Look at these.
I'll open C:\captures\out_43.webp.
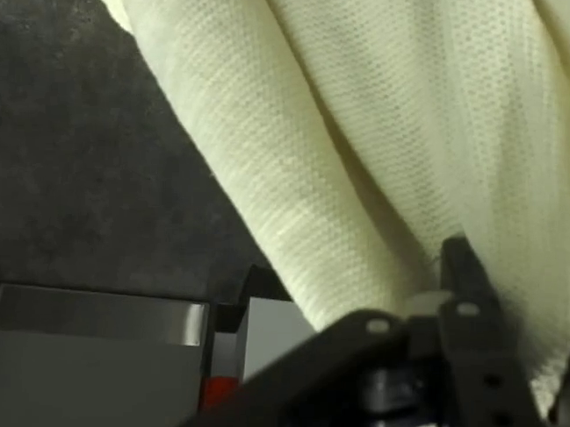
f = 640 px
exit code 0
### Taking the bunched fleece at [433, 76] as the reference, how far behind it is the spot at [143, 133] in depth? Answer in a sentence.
It's 1889 millimeters deeper.

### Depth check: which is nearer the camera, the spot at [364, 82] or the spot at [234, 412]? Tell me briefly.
The spot at [234, 412].

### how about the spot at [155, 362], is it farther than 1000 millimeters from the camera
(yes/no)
yes

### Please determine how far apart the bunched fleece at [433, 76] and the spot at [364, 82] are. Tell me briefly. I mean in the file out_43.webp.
Around 22 millimeters, point to point.

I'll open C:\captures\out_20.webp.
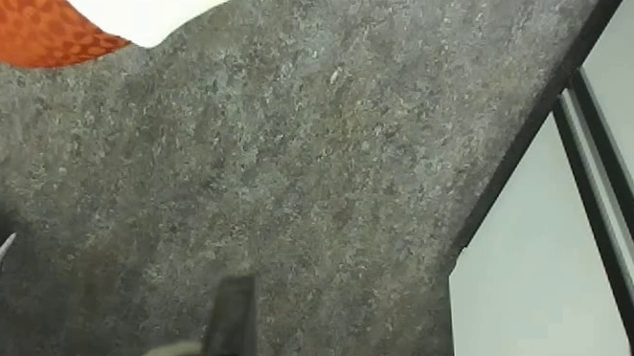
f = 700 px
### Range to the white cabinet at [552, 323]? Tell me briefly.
About 1031 millimeters.

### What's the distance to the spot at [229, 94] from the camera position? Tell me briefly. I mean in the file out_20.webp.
1538 millimeters.

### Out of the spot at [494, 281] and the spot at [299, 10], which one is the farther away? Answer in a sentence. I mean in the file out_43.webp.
I'd go with the spot at [299, 10].

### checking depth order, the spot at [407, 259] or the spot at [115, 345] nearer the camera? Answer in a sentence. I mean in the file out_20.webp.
The spot at [407, 259] is closer to the camera.

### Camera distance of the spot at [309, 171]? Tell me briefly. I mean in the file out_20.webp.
1612 millimeters from the camera.

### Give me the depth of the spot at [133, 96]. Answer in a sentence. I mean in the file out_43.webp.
It's 1934 millimeters away.

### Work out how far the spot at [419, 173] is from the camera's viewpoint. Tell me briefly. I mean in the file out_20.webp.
Estimated at 1561 millimeters.

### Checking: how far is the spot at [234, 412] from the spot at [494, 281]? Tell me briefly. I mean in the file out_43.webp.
Roughly 79 millimeters.

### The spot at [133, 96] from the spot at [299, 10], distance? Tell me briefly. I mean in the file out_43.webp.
About 1813 millimeters apart.

